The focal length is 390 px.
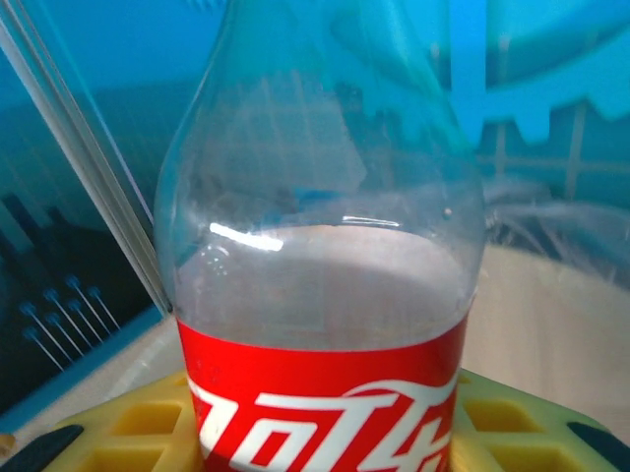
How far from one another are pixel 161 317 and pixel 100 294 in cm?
11.9

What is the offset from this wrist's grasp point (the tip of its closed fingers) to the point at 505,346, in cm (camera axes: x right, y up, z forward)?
(10.7, -2.6, 12.6)

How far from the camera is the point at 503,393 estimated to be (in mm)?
72

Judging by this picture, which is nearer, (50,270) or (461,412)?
(461,412)

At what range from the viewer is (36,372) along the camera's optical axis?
0.64m

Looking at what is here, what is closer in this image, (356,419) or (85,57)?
(356,419)

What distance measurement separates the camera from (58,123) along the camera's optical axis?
0.58 meters

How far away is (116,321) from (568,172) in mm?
757

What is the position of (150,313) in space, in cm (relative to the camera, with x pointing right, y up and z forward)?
(-33.3, -14.7, 76.8)

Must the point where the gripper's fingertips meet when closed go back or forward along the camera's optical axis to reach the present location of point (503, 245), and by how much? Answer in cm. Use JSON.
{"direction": "forward", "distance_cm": 11.4}

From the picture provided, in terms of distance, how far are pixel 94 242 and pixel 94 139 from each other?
17.9 cm

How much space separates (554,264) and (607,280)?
2.3 cm

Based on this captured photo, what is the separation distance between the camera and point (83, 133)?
60.2 cm

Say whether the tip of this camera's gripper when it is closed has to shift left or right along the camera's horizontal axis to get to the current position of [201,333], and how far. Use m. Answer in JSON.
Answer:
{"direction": "left", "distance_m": 0.018}

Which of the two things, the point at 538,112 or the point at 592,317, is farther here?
the point at 538,112

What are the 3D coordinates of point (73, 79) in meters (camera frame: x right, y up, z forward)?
(-0.347, 0.230, 0.543)

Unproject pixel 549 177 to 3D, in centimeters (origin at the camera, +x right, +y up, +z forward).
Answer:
(13.1, 3.5, 21.5)

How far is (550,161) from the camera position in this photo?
0.21 m

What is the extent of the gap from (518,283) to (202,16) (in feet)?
1.05

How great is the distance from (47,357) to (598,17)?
2.661 feet

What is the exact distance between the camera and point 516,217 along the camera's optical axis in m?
0.21

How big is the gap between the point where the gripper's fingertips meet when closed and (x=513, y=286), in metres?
0.15

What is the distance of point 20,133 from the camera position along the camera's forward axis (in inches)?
22.18

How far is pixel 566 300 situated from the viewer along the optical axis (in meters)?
0.18

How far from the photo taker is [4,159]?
556 millimetres

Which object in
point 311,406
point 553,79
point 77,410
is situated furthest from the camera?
point 77,410

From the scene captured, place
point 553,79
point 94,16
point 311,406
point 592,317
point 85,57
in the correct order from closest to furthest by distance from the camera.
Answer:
point 311,406 → point 592,317 → point 553,79 → point 94,16 → point 85,57
